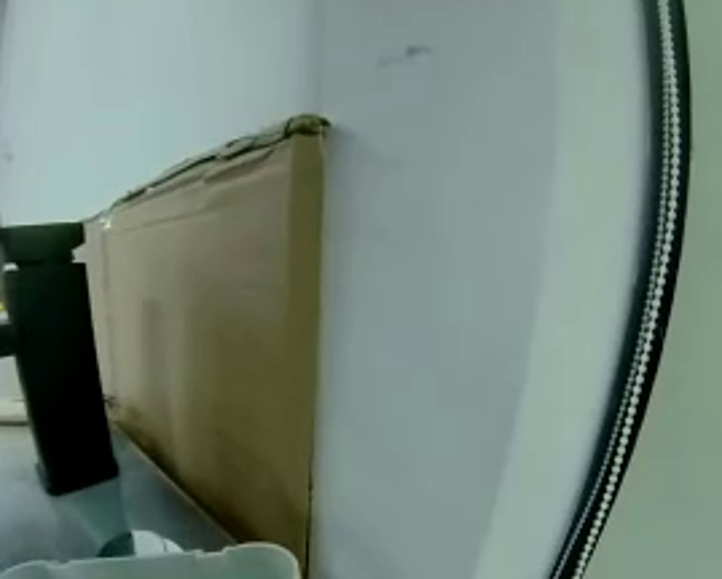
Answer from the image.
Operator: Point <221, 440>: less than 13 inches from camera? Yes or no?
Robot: yes
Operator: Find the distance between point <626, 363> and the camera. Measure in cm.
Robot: It's 24.7 centimetres away.
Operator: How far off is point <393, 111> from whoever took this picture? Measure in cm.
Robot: I'd say 15.5 centimetres.
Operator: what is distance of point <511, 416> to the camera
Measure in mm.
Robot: 124 millimetres or so.
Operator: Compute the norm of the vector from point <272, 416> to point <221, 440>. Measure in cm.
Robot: 6.3 centimetres or so.
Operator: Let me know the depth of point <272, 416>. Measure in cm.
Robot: Estimated at 19.4 centimetres.
